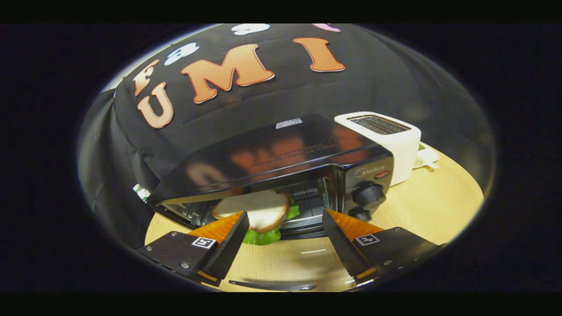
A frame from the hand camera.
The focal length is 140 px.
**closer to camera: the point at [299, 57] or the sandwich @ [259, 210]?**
The sandwich @ [259, 210], it seems.

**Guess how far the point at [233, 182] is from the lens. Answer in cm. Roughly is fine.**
The depth is 13 centimetres.

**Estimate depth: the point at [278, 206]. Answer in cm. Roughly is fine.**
About 19 centimetres from the camera.

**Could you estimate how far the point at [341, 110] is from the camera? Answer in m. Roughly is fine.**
I'd say 0.58 metres.

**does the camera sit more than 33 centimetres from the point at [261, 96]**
Yes.

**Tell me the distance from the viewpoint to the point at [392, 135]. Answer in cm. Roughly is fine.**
That's 19 centimetres.

